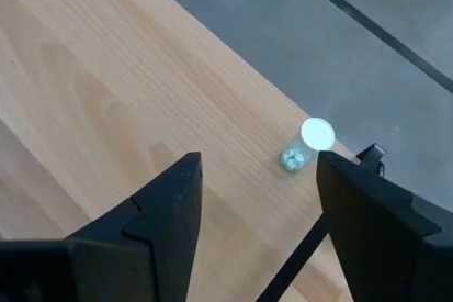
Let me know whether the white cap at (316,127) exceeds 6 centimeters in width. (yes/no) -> no
